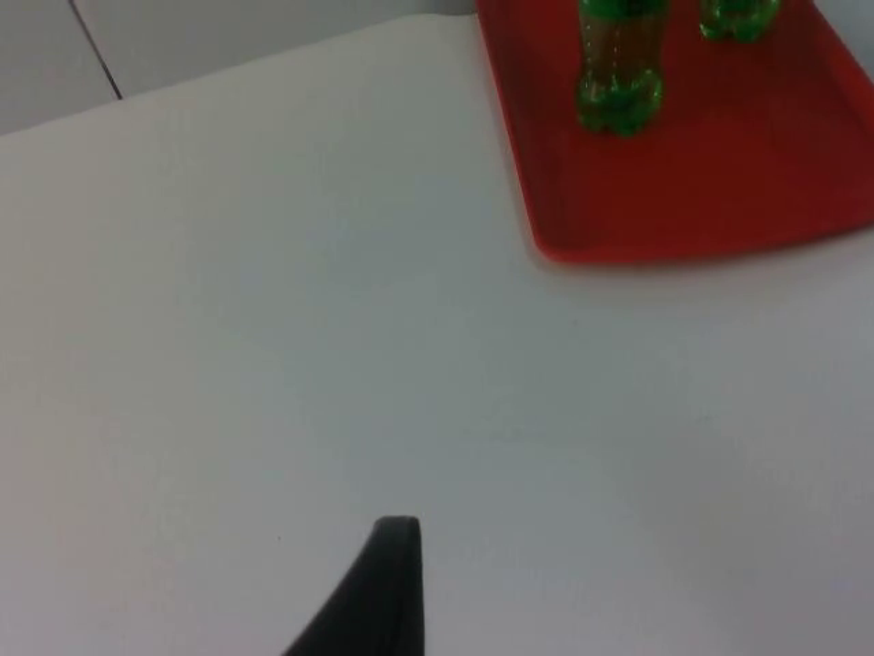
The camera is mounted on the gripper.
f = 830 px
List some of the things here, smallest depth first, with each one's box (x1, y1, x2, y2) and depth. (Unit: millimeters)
1. green plastic bottle: [576, 0, 668, 135], 581 mm
2. red tray: [479, 0, 874, 262], 586 mm

